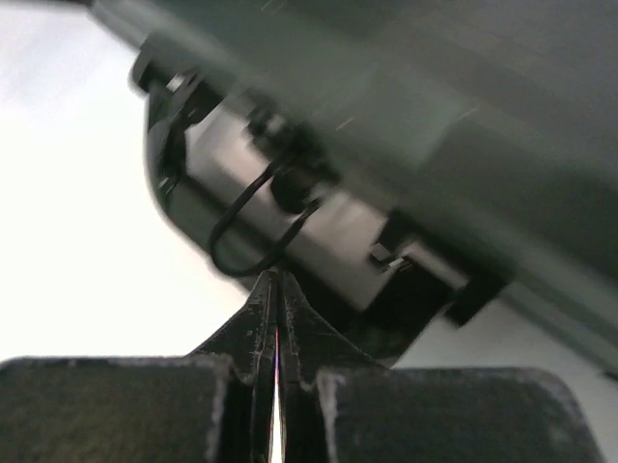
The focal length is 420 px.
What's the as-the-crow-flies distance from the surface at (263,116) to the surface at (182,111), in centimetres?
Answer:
A straight line from the surface at (263,116) to the surface at (182,111) would be 4.0 centimeters long.
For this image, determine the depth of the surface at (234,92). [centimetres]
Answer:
The camera is separated from the surface at (234,92) by 14.2 centimeters.
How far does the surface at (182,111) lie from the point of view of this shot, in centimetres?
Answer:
The surface at (182,111) has a depth from the camera of 15.4 centimeters.
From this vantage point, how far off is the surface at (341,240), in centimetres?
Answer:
Looking through the camera, the surface at (341,240) is about 17.4 centimeters away.
